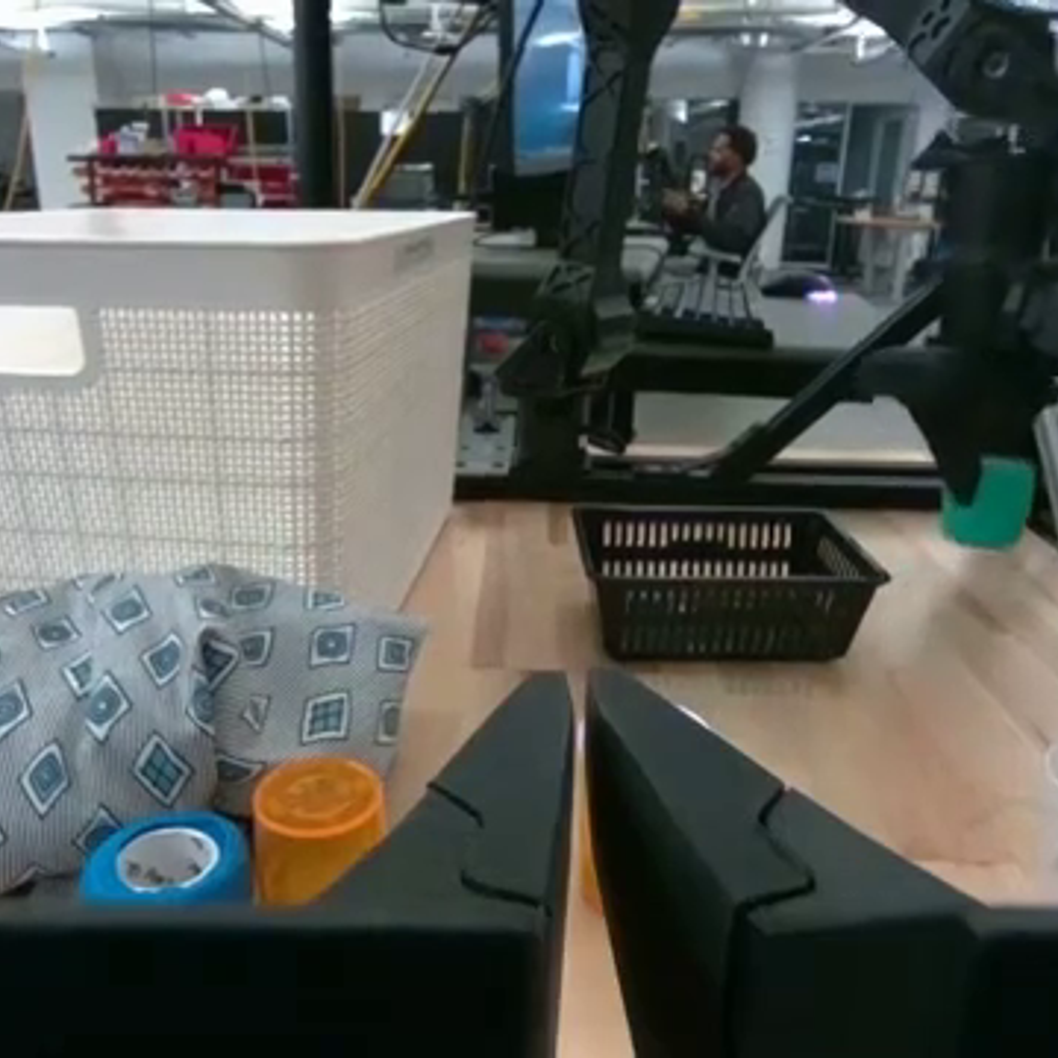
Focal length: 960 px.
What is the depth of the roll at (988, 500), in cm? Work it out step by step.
Actual size ≈ 6.2 cm
Edges: (983, 549), (993, 455)
Size in the image = √((993 - 983)² + (549 - 455)²) = 95 px
Depth = focal length × actual size / size in the image = 960 × 6.2 / 95 = 62.7 cm
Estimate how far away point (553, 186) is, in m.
1.279
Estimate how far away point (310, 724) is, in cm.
35.0
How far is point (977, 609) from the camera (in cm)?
59.4
